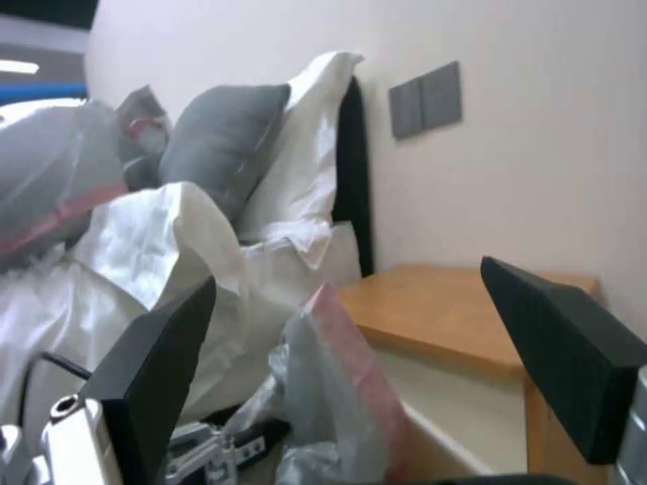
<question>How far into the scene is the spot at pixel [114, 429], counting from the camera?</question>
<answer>73mm</answer>
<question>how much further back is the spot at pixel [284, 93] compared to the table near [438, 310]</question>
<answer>266mm</answer>
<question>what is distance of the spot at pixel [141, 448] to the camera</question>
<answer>77mm</answer>
